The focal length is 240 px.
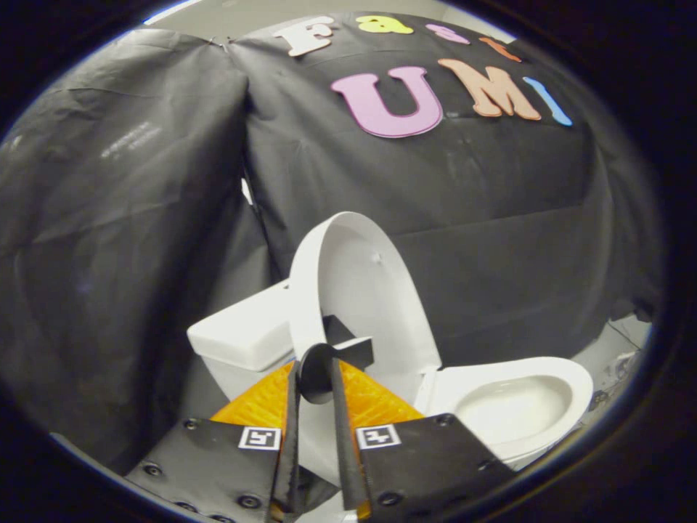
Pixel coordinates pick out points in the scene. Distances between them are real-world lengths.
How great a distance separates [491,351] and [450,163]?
2.333 ft

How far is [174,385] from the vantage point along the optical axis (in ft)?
0.923

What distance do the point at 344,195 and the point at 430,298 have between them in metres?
0.419

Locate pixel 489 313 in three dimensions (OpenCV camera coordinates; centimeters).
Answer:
(45.8, 18.2, 65.1)

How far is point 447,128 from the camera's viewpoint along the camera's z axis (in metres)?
0.549

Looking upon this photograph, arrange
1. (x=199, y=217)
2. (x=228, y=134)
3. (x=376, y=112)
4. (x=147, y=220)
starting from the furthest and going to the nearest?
(x=376, y=112) > (x=228, y=134) > (x=199, y=217) > (x=147, y=220)

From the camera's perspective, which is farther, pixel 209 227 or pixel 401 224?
pixel 401 224

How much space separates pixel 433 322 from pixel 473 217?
14.73 inches

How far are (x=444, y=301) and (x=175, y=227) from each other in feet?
2.356

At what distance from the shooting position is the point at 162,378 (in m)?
0.266

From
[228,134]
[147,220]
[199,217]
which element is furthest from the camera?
[228,134]

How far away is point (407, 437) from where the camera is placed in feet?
0.180

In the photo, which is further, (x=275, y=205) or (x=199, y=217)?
(x=275, y=205)

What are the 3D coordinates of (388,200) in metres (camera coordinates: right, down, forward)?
(0.110, -0.189, 0.626)

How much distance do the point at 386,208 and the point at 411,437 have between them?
0.626 m

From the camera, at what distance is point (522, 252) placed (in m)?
0.605

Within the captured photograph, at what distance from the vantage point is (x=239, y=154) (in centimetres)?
56.8

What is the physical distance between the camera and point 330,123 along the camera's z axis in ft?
1.945

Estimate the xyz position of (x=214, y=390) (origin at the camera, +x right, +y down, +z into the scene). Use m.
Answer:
(-0.247, 0.282, 0.335)

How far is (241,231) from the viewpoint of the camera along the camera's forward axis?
56.1 cm

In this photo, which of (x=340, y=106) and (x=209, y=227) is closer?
(x=209, y=227)

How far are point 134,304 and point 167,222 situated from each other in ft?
0.612

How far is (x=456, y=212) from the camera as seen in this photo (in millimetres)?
610
